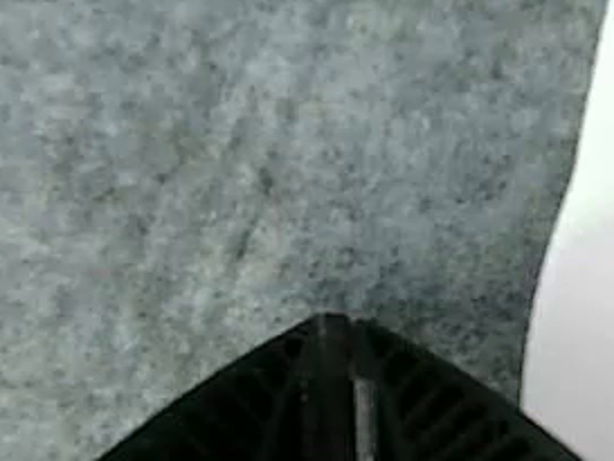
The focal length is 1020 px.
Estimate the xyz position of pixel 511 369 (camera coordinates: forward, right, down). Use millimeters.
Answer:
(123, 25, 17)

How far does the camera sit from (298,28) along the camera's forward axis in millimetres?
116

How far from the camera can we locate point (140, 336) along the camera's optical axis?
0.128 m

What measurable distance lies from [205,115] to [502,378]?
0.155 ft

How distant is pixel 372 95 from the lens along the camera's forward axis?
0.117 metres

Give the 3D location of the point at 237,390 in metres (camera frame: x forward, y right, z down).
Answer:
(0.112, -0.007, 0.017)

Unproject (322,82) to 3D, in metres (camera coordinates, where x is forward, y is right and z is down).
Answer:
(0.117, 0.002, -0.017)

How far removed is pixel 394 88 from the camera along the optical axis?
116 mm

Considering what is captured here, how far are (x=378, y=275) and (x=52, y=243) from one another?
3.9 centimetres

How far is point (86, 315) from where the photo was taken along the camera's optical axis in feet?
0.421

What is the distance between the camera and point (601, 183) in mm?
115

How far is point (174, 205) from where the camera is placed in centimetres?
12.3

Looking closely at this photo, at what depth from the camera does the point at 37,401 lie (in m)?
0.132

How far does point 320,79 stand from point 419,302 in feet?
0.095

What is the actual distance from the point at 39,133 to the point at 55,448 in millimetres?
40

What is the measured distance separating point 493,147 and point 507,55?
1.1cm

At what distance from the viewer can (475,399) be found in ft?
0.350
